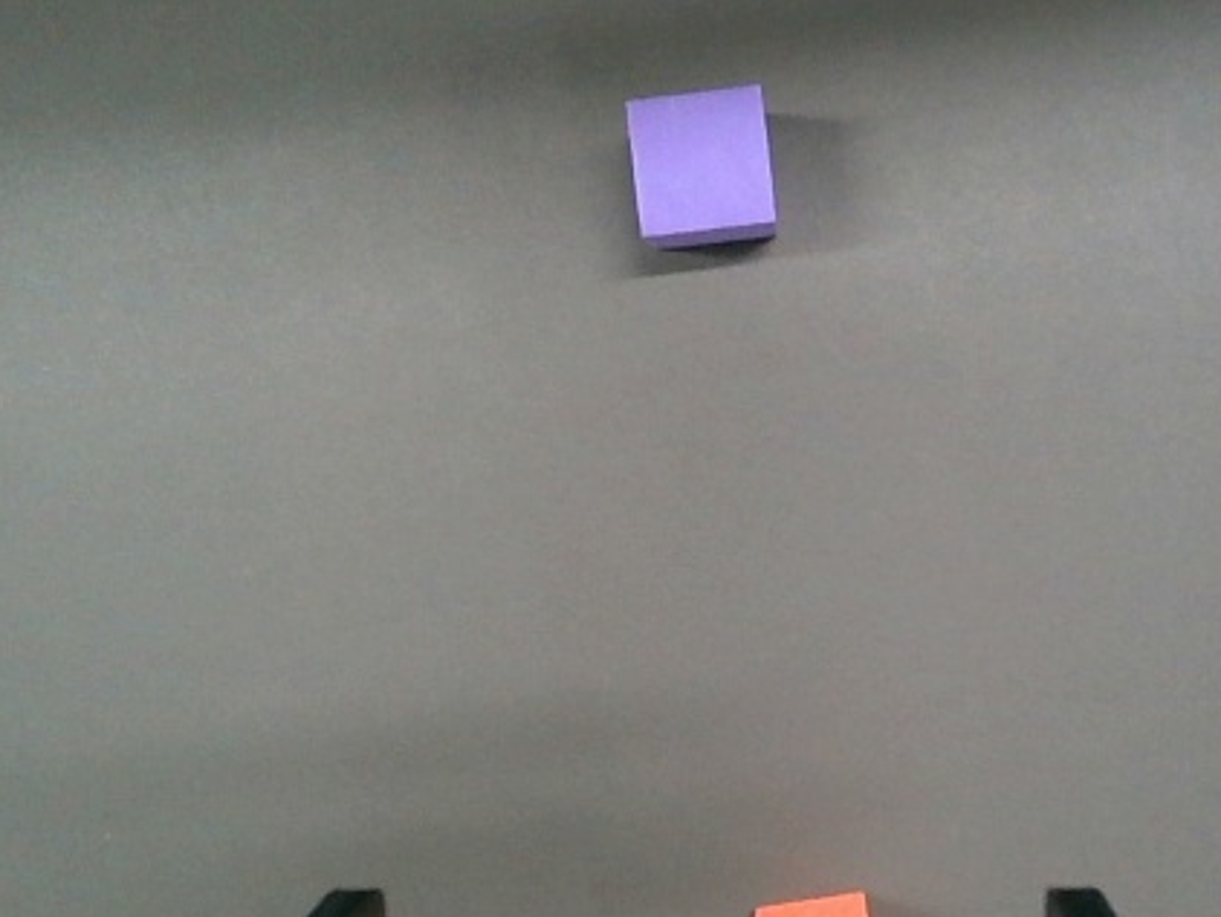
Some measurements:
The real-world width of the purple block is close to 60 millimetres.
